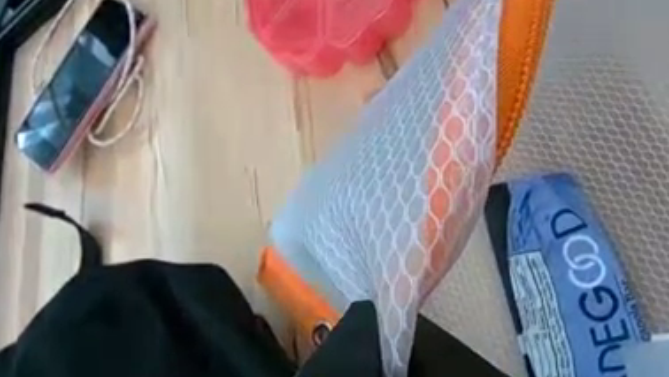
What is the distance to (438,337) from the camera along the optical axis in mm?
87

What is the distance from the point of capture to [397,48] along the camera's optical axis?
12.44 inches

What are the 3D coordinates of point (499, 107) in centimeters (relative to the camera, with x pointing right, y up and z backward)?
(2.7, 1.3, -9.3)

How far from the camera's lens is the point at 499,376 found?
0.240ft

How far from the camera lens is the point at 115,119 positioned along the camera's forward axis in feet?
1.518

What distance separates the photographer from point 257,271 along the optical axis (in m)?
0.323

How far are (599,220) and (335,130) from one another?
0.151m

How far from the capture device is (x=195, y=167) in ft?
1.277

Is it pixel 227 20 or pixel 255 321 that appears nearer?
pixel 255 321

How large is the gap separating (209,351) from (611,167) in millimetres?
196

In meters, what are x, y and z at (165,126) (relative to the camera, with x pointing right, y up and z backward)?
(-0.124, 0.045, -0.423)

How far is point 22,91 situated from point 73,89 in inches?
5.87

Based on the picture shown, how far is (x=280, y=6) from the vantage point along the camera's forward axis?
0.344m

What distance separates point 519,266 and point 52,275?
1.244 ft

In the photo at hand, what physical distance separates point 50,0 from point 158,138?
0.270 meters

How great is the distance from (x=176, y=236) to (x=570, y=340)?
0.259m

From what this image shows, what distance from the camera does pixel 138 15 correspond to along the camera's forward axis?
1.538 ft

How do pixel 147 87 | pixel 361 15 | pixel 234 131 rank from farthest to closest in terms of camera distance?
pixel 147 87 > pixel 234 131 > pixel 361 15

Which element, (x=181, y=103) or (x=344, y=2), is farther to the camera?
(x=181, y=103)

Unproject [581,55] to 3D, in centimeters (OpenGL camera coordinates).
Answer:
(10.7, 5.7, -25.3)

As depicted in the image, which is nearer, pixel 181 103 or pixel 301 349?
pixel 301 349

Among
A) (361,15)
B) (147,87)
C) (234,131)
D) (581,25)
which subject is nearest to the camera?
(581,25)

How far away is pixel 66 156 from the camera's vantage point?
45.8 centimetres
